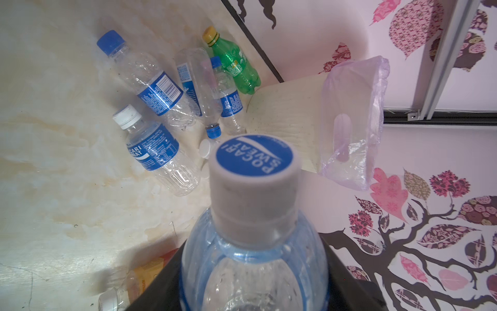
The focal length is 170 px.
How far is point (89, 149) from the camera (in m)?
0.248
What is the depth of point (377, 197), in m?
0.650
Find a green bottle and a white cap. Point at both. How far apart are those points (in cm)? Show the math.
Green bottle: at (235, 63), depth ≈ 37.7 cm
White cap: at (126, 117), depth ≈ 24.1 cm
Offset in the image plane ≈ 19.2 cm
Depth offset = 37.7 − 24.1 = 13.6 cm
Total distance = √(offset in the image plane² + depth offset²) = √(19.2² + 13.6²) = 23.5 cm
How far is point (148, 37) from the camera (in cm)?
29.2
